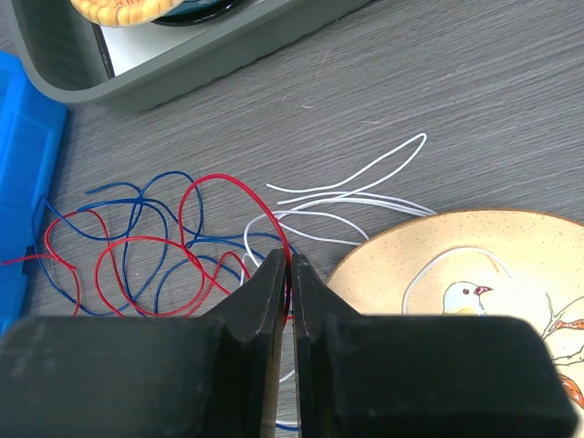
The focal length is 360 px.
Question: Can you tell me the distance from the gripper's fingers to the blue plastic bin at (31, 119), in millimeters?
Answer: 249 millimeters

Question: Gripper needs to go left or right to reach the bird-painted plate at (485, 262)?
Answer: right

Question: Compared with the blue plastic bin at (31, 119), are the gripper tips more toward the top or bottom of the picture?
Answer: bottom

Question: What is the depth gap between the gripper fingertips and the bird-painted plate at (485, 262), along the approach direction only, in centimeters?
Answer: 3.0 centimeters

